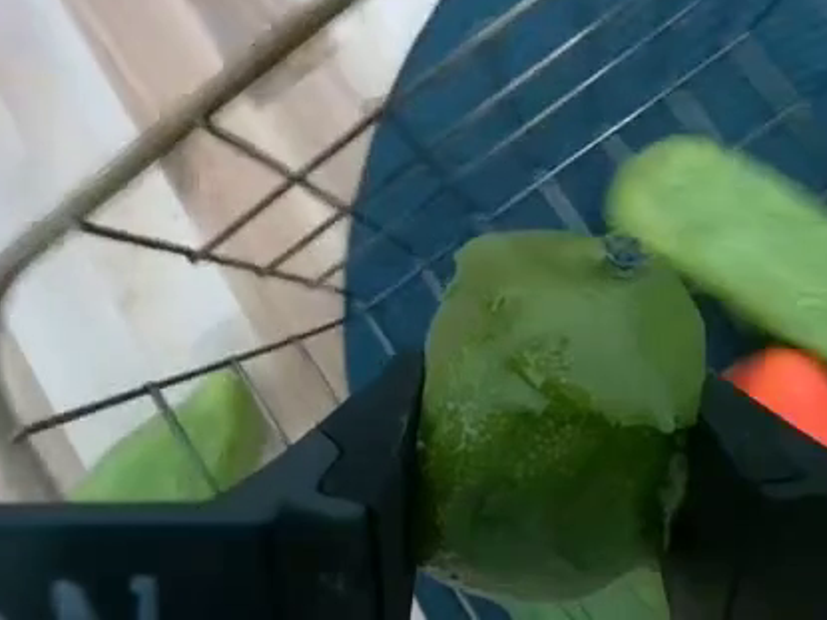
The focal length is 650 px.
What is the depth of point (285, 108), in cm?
23.9
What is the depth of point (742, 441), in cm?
7.1
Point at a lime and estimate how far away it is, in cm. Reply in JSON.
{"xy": [556, 411], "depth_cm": 6.8}
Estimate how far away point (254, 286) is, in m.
0.24
